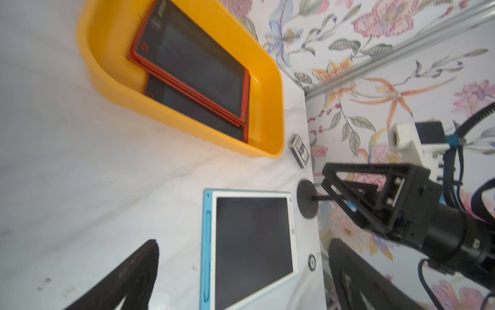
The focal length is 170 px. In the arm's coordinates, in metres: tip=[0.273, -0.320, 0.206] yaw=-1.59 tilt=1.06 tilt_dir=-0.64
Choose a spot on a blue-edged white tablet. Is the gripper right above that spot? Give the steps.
Blue-edged white tablet: pixel (251, 241)
Where the gripper would land: (137, 228)
Error right in the picture ≈ 0.212 m
Error up in the picture ≈ -0.035 m
Picture right, in the arm's axes = (cos(yaw), sin(yaw)) = (cos(-1.59), sin(-1.59)) = (-0.019, -1.000)
Picture up, in the arm's axes = (-sin(yaw), cos(yaw)) = (1.000, -0.019)
Move = error right × picture right + error up × picture up = 0.212 × (-0.019, -1.000) + (-0.035) × (1.000, -0.019) = (-0.039, -0.211) m
Target = tip + move = (0.273, -0.320) + (-0.039, -0.211) = (0.234, -0.531) m
Distance to move = √((-0.039)² + (-0.211)²) = 0.215 m
Lined up (within 0.02 m)? 0.215 ≥ 0.02, so no
